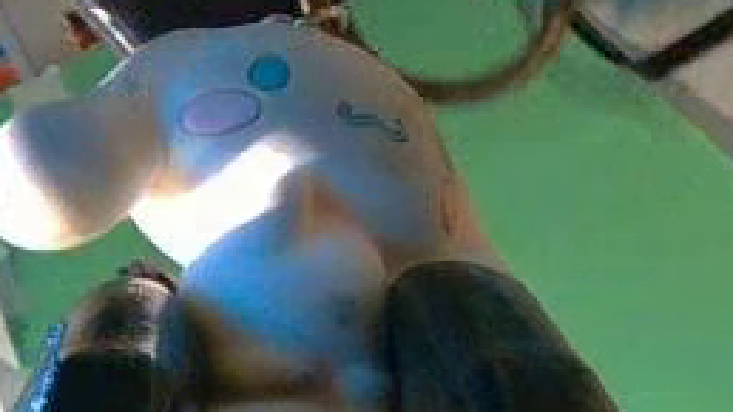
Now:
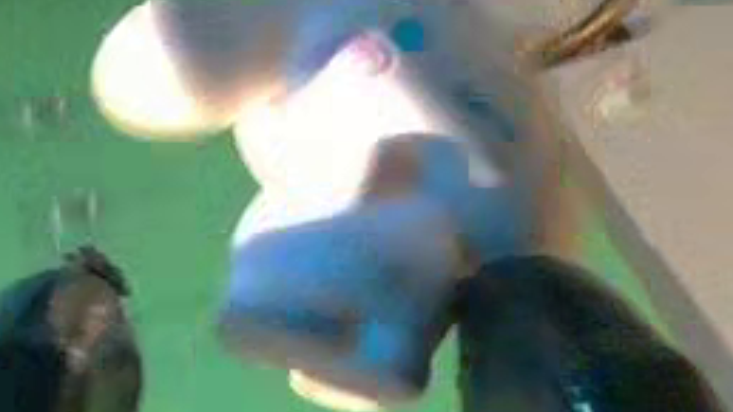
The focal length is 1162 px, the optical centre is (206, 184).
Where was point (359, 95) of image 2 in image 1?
moved
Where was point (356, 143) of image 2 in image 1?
moved
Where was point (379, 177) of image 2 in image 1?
moved
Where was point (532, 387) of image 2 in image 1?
on the gripper
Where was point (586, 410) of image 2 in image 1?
on the gripper
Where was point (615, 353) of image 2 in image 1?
on the gripper
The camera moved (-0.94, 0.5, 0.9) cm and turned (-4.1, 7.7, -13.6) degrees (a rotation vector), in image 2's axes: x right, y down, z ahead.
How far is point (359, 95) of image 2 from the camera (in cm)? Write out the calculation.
In image 1: it moved, so can't triangulate
Estimated depth ~ 11.6 cm
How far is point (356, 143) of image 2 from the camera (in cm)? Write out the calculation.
In image 1: it moved, so can't triangulate
Estimated depth ~ 11.0 cm
